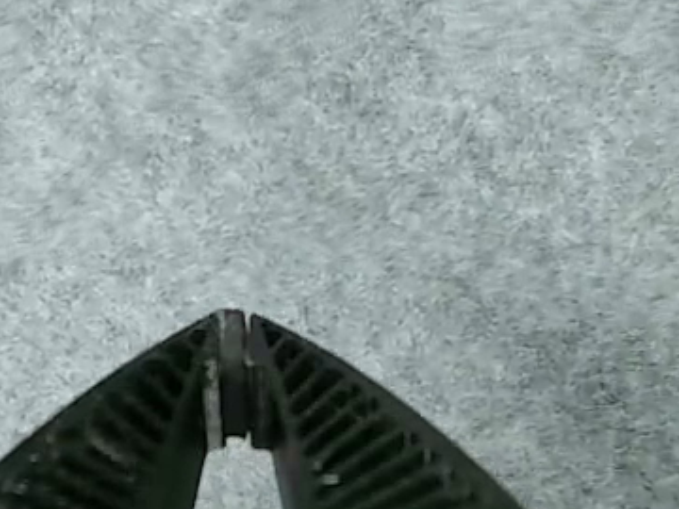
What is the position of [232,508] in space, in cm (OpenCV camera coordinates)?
(-2.6, 6.2, 21.4)

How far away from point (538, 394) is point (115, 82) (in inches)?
5.00

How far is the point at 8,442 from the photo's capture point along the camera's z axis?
0.219 metres

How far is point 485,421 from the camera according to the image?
20.7cm

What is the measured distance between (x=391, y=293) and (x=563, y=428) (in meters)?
0.049

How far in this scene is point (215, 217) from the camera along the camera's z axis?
21.0 cm

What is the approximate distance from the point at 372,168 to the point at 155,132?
0.180 ft

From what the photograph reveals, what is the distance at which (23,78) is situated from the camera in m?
0.213

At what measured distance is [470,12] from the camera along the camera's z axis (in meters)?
0.202

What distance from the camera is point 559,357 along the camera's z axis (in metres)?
0.205

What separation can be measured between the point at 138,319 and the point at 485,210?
3.51 inches

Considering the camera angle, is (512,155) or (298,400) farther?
(512,155)

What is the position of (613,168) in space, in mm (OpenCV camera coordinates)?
(63, -20, 201)

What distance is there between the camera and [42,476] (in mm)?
96

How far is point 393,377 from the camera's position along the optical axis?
20.9 cm

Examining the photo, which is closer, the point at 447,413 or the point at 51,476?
the point at 51,476

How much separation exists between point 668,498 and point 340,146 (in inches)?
4.29

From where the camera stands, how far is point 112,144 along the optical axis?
21.2cm

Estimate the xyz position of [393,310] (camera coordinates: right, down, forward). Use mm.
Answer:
(13, 13, 208)

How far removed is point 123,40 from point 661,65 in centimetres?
12.8
